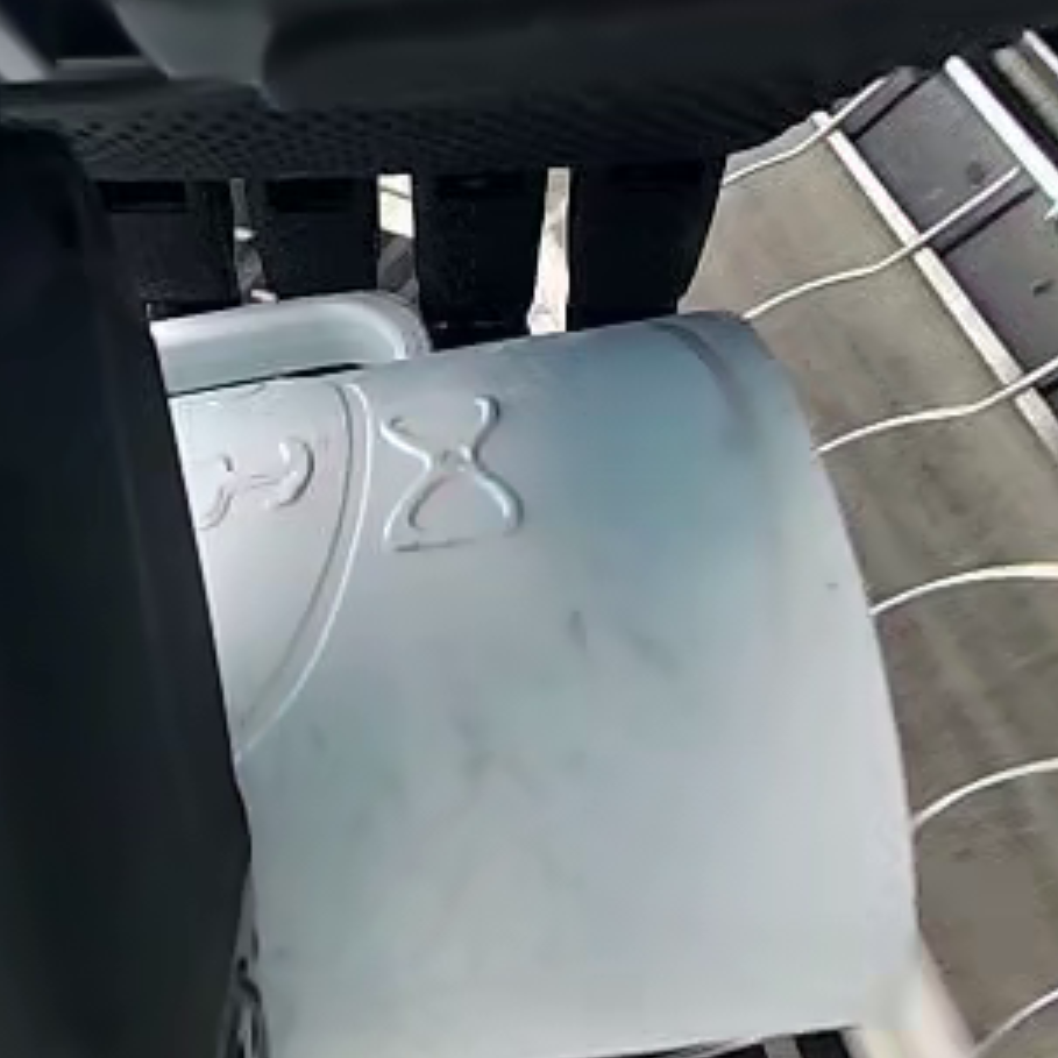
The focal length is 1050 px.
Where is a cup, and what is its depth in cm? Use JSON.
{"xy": [574, 717], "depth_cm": 8.6}
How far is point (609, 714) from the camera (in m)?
0.086
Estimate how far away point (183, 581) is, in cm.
6.8
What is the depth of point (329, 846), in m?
0.085
